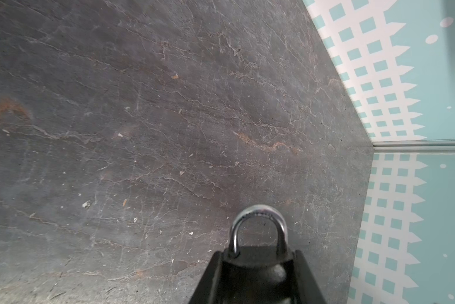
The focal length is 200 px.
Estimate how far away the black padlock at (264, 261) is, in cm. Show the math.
Physical span ≈ 2.9 cm
Edge pixels: (223, 261), (292, 261)
Span in the image = 292 - 223 = 69 px
Distance from the camera = focal length × physical span / span in the image = 200 × 2.9 / 69 = 8.4 cm
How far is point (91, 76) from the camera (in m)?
0.19
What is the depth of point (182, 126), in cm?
25.1
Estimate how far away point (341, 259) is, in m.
0.57
